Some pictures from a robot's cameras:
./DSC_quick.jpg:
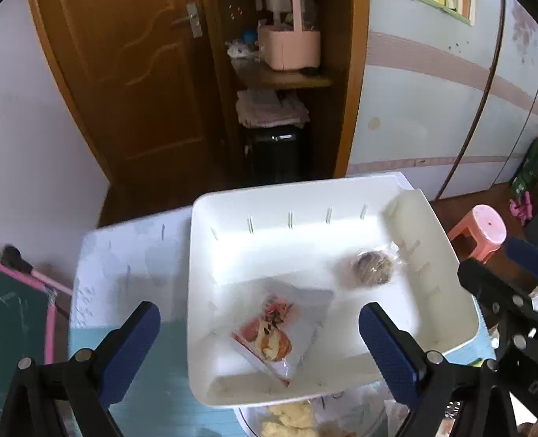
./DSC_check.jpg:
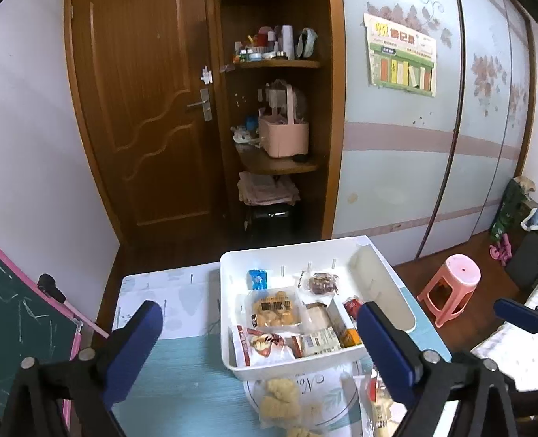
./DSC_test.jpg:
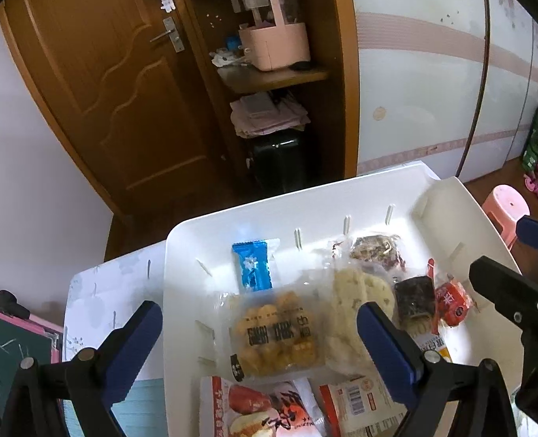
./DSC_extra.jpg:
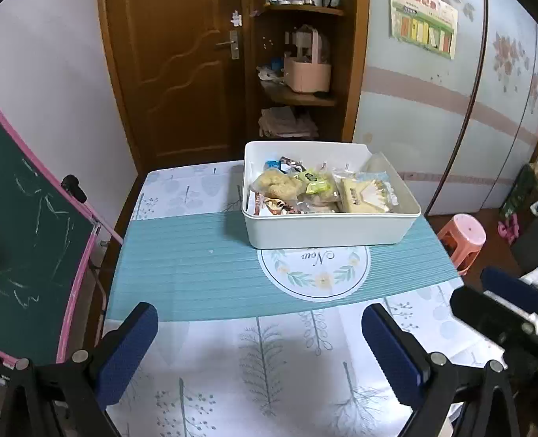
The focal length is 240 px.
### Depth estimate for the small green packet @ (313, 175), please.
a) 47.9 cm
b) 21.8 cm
a)

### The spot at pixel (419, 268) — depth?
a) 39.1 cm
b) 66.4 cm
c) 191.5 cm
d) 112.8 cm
a)

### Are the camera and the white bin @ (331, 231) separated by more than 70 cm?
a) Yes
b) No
b)

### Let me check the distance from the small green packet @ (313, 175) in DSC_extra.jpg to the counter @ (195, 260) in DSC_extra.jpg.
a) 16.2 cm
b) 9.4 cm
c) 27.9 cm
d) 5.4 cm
c)

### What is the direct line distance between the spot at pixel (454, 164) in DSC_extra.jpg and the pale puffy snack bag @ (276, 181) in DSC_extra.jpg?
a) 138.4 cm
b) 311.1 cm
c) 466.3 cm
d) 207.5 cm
a)

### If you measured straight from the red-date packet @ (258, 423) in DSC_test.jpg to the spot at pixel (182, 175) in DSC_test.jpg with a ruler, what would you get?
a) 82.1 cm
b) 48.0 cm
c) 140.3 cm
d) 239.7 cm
c)

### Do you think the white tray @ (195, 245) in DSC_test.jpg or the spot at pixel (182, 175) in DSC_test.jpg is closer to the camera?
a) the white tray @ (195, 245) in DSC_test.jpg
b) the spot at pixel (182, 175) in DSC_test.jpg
a)

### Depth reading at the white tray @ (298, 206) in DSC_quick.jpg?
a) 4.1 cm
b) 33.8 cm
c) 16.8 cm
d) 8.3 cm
b)

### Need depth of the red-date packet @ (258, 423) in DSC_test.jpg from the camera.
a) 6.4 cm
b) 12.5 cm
b)

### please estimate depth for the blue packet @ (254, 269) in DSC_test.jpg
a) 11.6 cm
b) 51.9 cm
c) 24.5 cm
c)

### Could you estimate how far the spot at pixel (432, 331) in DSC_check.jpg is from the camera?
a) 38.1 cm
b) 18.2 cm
a)

